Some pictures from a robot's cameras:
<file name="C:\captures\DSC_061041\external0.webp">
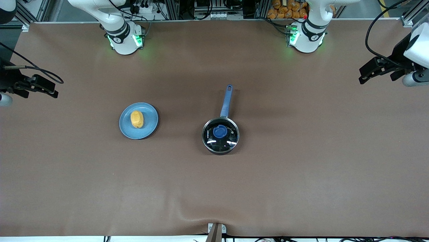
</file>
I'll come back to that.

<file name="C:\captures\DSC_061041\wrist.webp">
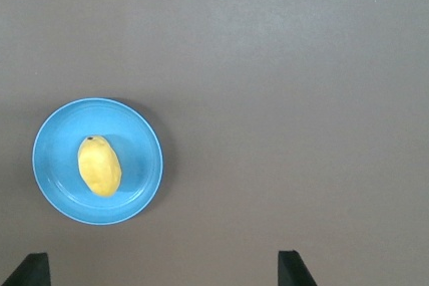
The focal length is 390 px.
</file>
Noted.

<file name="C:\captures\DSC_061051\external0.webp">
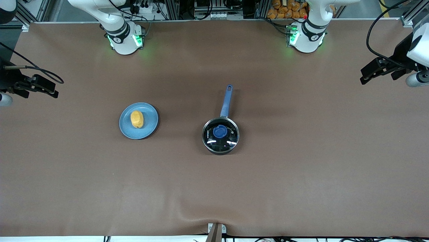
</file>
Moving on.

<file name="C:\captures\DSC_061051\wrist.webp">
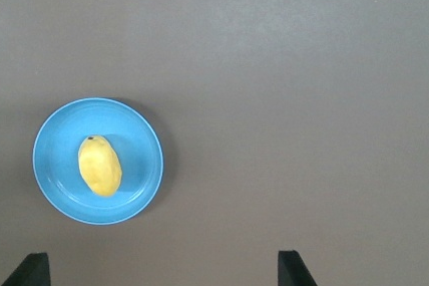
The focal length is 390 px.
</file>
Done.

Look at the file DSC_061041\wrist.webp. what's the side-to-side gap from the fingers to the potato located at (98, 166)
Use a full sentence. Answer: Seen from the wrist camera, the potato located at (98, 166) is offset from the fingertips by 11.1cm left.
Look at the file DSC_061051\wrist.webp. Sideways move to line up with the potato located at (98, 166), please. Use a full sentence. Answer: Measured left/right from the fingertips, the potato located at (98, 166) sits 11.1cm left.
